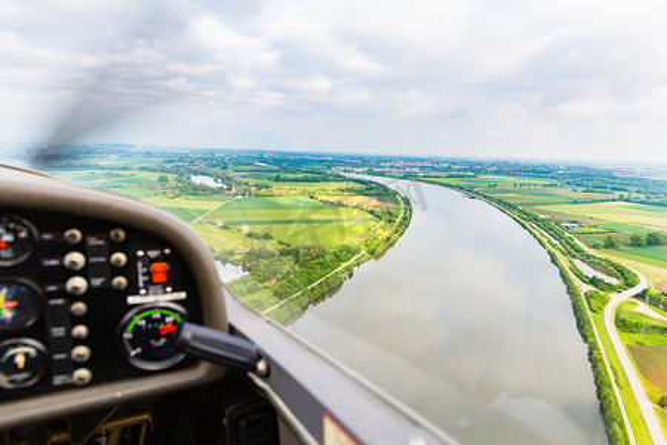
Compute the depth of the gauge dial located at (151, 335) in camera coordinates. Close to 49.1cm.
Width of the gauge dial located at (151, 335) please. I'd say 7.8cm.
